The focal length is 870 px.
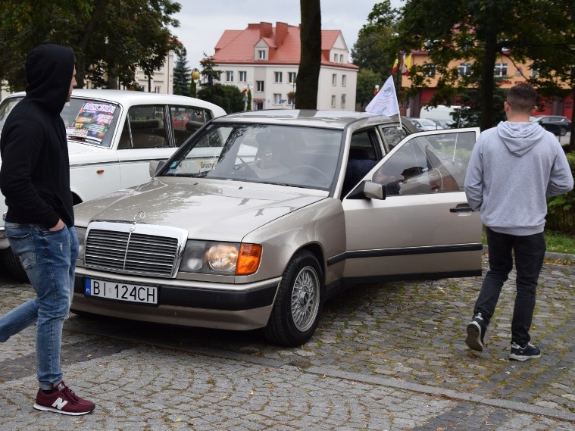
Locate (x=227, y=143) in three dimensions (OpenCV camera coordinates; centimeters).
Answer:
(-53, -64, 770)

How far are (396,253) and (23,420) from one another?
11.8ft

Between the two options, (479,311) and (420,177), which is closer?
(479,311)

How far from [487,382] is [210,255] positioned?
6.68ft

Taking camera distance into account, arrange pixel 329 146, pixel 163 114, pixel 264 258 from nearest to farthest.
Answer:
pixel 264 258, pixel 329 146, pixel 163 114

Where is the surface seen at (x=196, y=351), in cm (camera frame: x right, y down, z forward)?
(-65, 97, 625)

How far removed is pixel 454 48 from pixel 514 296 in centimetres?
2266

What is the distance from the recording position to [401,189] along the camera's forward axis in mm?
7378

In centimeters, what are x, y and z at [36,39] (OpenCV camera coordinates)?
(-940, -659, 3264)

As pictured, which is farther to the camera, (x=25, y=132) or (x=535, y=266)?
(x=535, y=266)

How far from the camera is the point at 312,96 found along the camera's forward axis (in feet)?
53.1

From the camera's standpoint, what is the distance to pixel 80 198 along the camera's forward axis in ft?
28.1

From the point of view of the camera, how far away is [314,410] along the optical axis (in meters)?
5.05

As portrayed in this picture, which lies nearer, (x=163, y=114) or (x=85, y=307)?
(x=85, y=307)

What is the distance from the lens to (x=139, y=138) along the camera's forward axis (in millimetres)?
9463

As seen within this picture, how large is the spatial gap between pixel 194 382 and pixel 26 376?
1043 mm

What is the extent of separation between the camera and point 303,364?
6008mm

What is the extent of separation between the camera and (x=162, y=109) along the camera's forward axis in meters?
9.85

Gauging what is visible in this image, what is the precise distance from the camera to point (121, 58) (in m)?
39.6

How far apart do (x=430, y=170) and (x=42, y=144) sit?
4050mm

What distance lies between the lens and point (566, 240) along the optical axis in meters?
11.6

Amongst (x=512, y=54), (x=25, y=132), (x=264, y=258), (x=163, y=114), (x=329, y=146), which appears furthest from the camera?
(x=512, y=54)

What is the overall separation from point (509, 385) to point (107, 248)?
2.88 m
